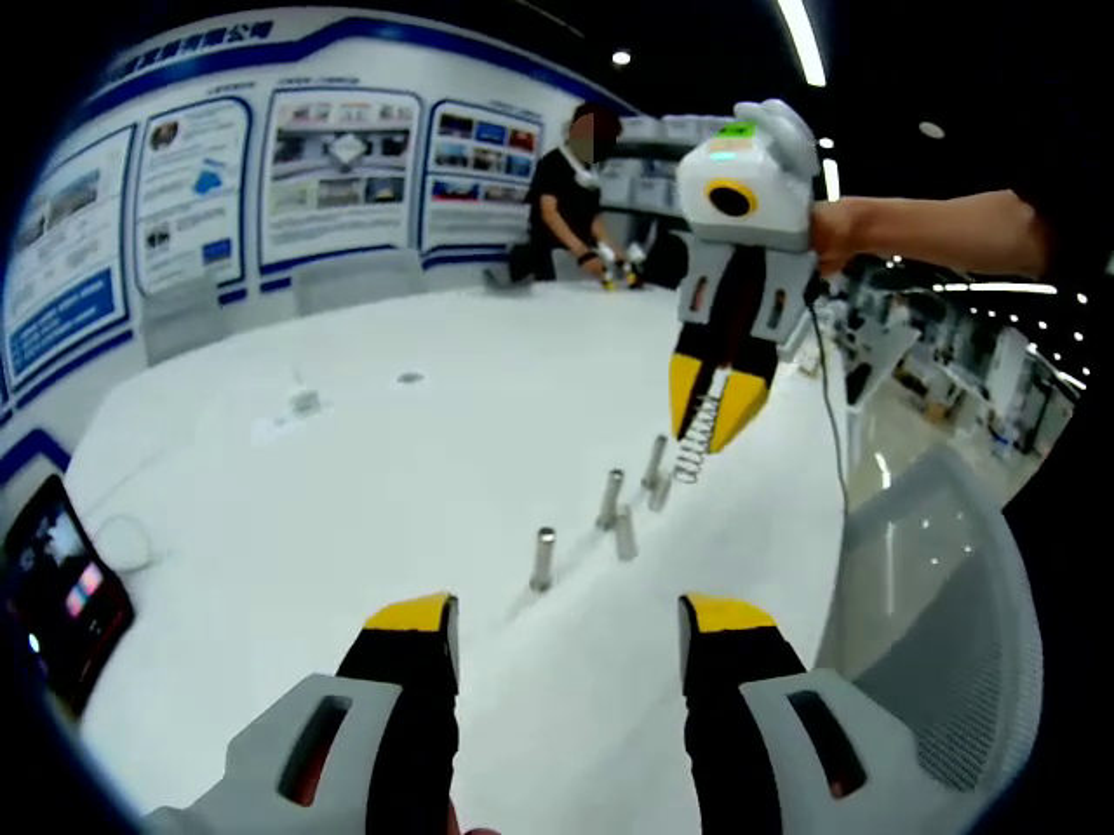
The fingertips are 12.2 cm off the table.
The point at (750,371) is 17.7 cm above the table.
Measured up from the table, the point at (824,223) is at 27.6 cm.
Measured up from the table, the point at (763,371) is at 18.0 cm.
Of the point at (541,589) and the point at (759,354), the point at (541,589) is lower.
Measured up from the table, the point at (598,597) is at 0.0 cm.
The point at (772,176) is 28.0 cm above the table.
